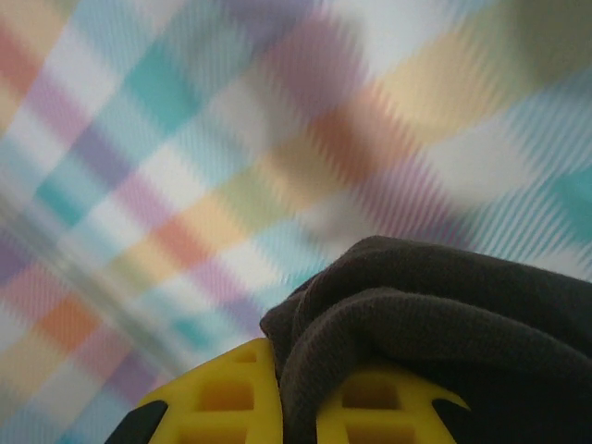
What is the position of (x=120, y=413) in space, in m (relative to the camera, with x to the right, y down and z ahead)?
(-0.339, 0.378, 0.714)

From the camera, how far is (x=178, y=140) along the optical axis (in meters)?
0.476

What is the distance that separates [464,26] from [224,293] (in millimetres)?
507

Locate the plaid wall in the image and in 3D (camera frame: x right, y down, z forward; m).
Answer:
(184, 138), at (-0.140, -0.111, 0.472)

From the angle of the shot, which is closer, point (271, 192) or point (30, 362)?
point (271, 192)

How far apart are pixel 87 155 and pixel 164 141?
154 mm

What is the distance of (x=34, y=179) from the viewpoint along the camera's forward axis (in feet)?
2.048

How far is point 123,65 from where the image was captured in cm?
44.0

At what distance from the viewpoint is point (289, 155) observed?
43.5 cm

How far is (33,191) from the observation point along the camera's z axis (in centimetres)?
64.2

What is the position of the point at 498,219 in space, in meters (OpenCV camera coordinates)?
(0.225, -0.004, 0.394)

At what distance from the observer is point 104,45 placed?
17.08 inches

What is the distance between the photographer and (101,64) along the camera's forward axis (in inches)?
17.69

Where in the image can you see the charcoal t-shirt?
(435, 324)

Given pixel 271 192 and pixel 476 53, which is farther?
pixel 271 192

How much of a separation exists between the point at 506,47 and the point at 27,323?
2.688 ft

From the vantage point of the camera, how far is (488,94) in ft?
1.090

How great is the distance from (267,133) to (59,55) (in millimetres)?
293

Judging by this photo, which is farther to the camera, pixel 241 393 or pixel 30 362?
pixel 30 362
